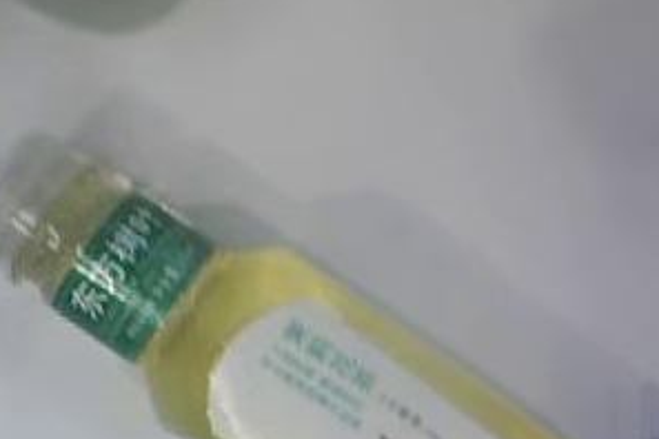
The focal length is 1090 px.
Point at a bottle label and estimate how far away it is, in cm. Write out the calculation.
Pixel: (143, 258)
Edges: (89, 333), (172, 215)
Size in pixels = √((172 − 89)² + (333 − 215)²) = 144 px
Physical size ≈ 3.9 cm
Depth = focal length × physical size / size in pixels = 1090 × 3.9 / 144 = 29.5 cm
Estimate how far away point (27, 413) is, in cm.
33.5
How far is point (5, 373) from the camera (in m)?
0.33
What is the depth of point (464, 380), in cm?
29.7
